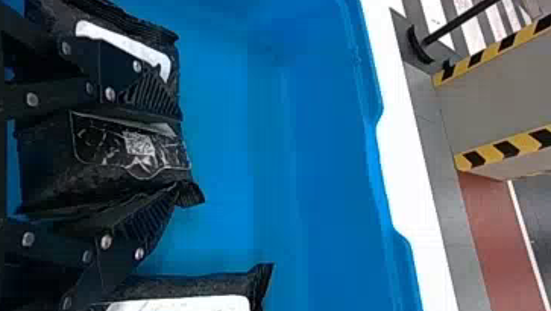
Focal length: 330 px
Input: What's the 3D distance pixel (450, 197) to pixel (519, 267) in m?
Output: 0.8
Input: Give me the direct distance from pixel (478, 58) to pixel (550, 37). Report lengths in m.
Output: 0.4
Input: Is pixel (478, 58) less than 4.8 m from the camera?
Output: Yes
Input: Can you tell how far pixel (550, 37) is from the camera in m?
Output: 1.8
Input: Going by depth from the camera, is pixel (450, 197) the nearer one relative to pixel (512, 234)?
Output: Yes
Input: Length of the straight line joining pixel (481, 84) and pixel (512, 234) in m?
Output: 1.0
Input: Tell me how far into the scene pixel (519, 267) sits, measured from the camera. Report lengths in m.
Output: 2.0
